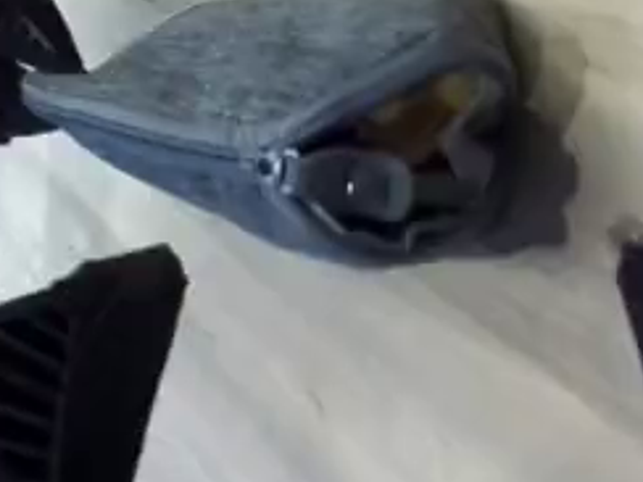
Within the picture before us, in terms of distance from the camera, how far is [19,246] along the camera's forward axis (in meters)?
0.72

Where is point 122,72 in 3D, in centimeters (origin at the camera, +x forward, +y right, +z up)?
(34.1, -6.9, 5.9)

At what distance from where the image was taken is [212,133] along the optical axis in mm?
285

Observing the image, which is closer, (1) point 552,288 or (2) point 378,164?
(2) point 378,164

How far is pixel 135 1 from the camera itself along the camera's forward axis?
521 millimetres

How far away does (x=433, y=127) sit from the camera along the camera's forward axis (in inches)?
10.42

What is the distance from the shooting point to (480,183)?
27.6cm

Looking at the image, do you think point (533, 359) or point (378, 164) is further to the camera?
point (533, 359)

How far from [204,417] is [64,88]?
0.646 feet

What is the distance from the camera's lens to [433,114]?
0.26 m

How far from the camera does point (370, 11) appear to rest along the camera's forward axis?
27.6 centimetres

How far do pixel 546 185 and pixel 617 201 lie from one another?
27 millimetres

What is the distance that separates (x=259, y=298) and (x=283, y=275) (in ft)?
0.08

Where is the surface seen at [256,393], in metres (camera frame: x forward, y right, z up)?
(0.439, -0.028, -0.068)

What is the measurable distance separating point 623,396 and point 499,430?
0.05m

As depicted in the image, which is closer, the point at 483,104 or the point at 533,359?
the point at 483,104

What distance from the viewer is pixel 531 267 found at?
0.29m

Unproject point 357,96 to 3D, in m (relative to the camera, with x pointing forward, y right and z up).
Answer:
(0.253, 0.010, 0.038)

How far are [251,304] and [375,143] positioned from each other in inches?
7.49

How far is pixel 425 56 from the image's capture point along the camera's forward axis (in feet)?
0.83

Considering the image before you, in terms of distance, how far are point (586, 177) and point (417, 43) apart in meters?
0.06
